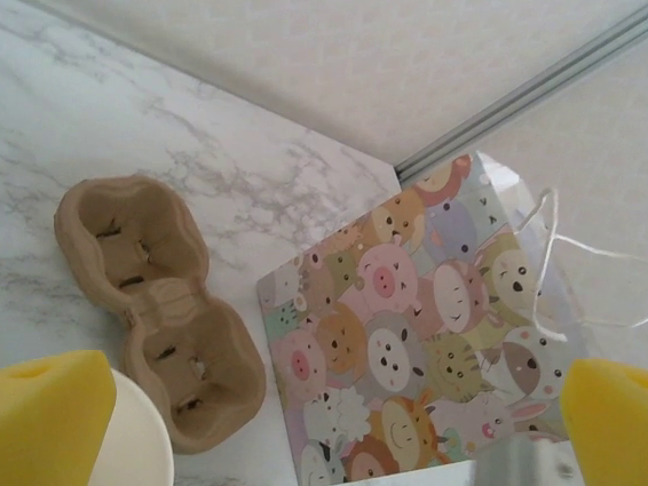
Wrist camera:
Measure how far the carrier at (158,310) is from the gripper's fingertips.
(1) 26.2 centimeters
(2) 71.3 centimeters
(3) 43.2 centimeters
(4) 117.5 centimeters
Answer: 1
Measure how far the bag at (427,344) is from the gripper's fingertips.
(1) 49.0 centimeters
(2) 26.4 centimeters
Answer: 2
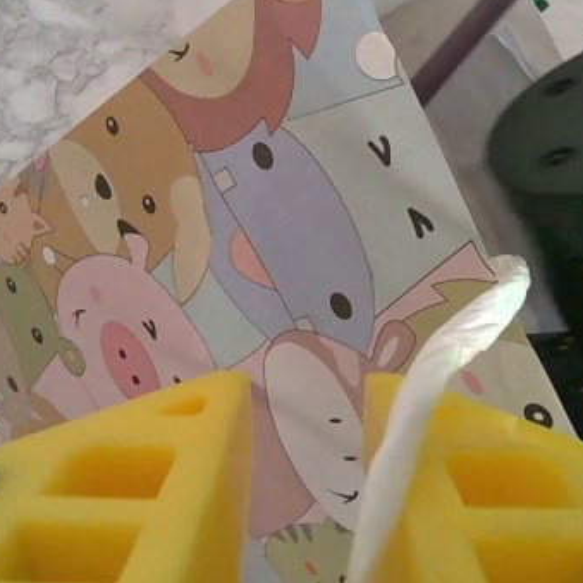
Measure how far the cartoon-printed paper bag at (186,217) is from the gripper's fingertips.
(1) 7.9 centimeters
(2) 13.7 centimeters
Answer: 1
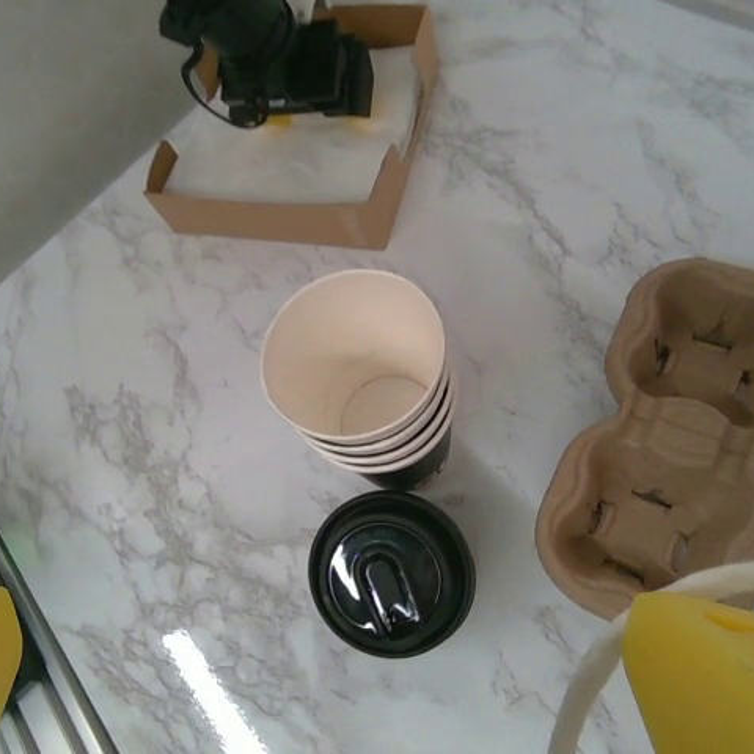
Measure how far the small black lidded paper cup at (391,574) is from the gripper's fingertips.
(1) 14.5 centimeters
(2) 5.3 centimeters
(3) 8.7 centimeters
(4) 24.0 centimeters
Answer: 4
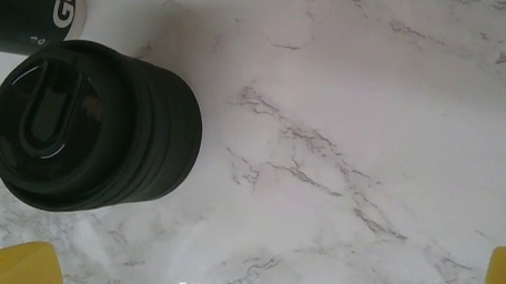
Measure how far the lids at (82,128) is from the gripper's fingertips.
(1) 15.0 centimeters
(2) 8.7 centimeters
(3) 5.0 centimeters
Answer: 1
